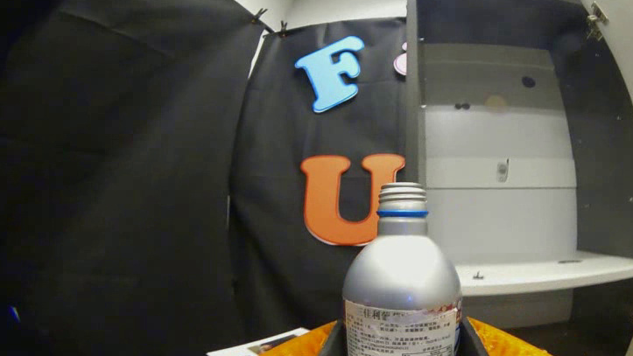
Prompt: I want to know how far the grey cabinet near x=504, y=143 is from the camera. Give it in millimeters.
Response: 494 millimeters.

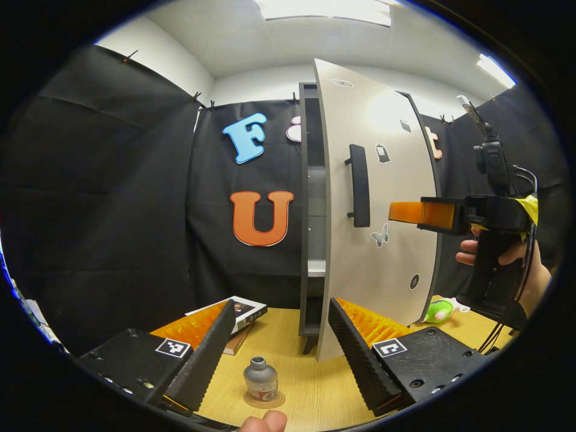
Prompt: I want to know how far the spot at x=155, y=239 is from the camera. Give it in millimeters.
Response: 717 millimeters.

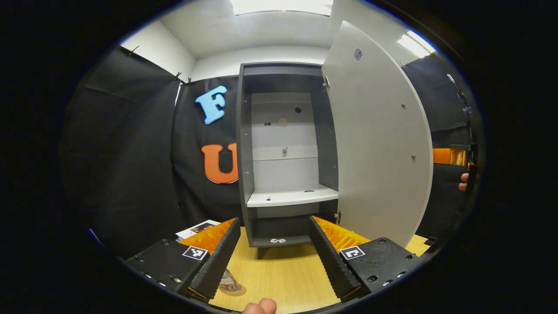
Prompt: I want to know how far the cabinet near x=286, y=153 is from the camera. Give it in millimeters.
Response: 723 millimeters.

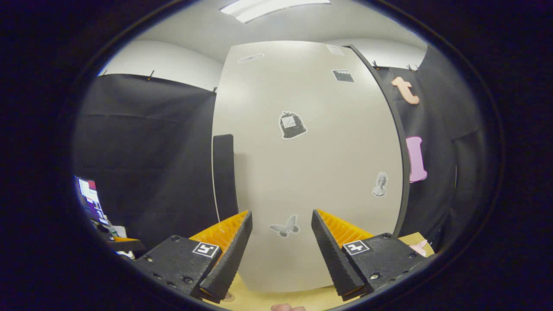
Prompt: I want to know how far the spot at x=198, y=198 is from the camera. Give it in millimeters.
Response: 664 millimeters.

